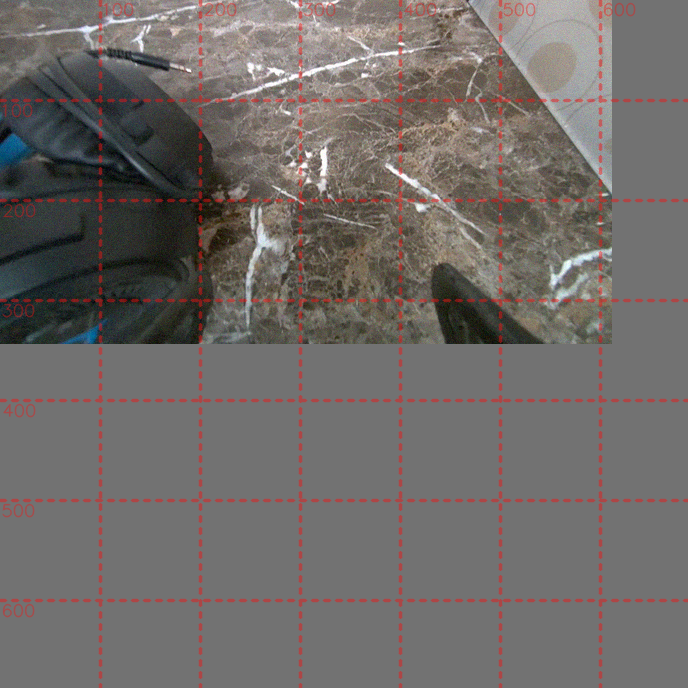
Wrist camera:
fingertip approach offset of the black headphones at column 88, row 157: 0.023 metres
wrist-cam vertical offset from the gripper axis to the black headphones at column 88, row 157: up 0.041 metres
